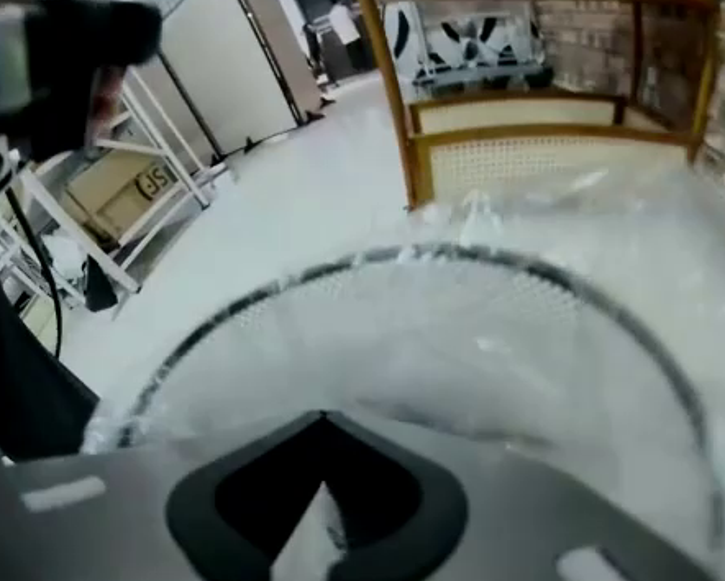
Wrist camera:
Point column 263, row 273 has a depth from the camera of 59 centimeters.
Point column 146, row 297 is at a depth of 70 centimeters.
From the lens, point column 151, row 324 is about 59 centimeters away.
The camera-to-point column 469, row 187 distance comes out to 45 centimeters.
